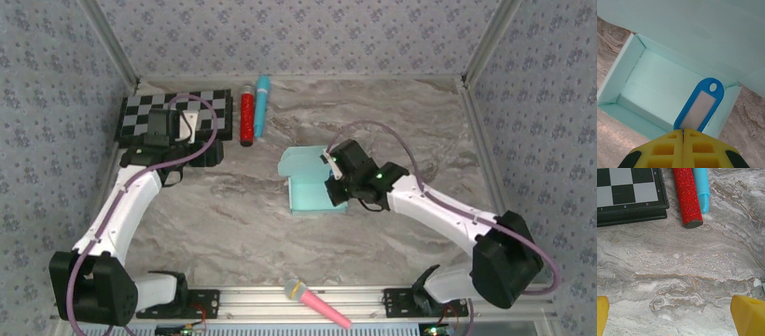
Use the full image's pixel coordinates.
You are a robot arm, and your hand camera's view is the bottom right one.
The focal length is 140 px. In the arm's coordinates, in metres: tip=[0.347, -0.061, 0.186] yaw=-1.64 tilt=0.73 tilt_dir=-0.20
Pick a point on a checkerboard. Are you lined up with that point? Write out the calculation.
Checkerboard: pixel (606, 189)
Spot straight below the gripper: (658, 295)
Gap right in the image ≈ -0.101 m
Gap up in the image ≈ 0.186 m
Image right, in the arm's axes = (cos(yaw), sin(yaw)) = (cos(-1.64), sin(-1.64)) = (-0.069, -0.998)
Image up, in the arm's axes = (-sin(yaw), cos(yaw)) = (0.998, -0.069)
Move = gap right × image right + gap up × image up = -0.101 × (-0.069, -0.998) + 0.186 × (0.998, -0.069) = (0.193, 0.088) m
Goal = tip + move = (0.347, -0.061) + (0.193, 0.088) = (0.540, 0.027) m
Distance to move = √(0.193² + 0.088²) = 0.212 m
Lined up (within 0.02 m)? 0.212 ≥ 0.02, so no
